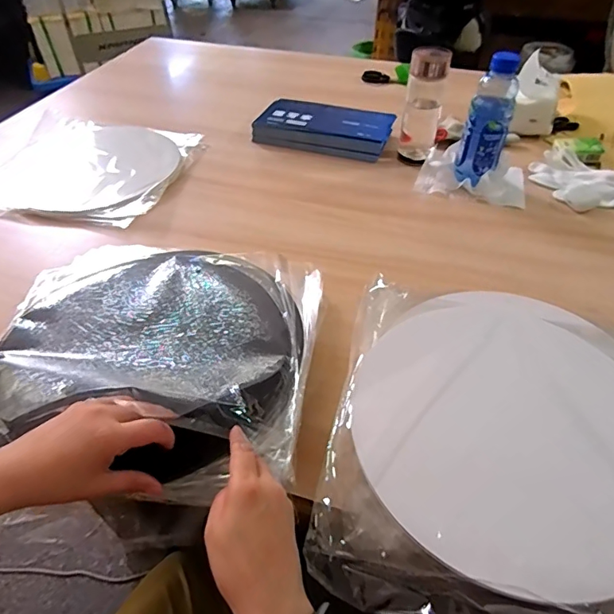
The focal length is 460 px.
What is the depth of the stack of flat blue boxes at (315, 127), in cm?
94.0
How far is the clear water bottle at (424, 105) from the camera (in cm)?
84.6
